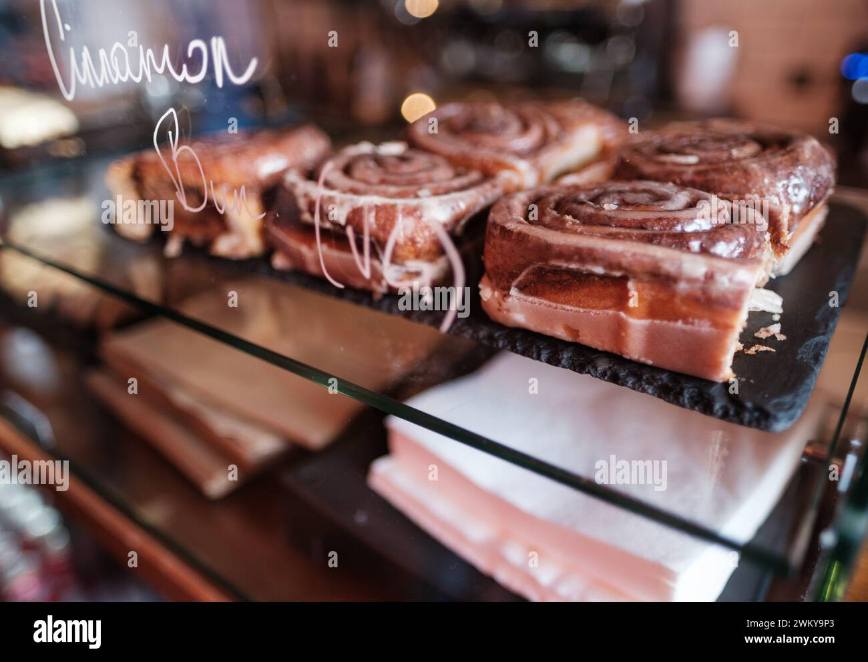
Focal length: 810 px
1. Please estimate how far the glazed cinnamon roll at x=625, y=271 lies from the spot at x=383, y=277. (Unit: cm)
10.7 centimeters.
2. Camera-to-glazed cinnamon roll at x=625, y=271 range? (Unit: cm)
27.6 centimeters.
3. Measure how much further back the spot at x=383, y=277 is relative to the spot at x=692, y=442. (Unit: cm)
5.2 centimeters.
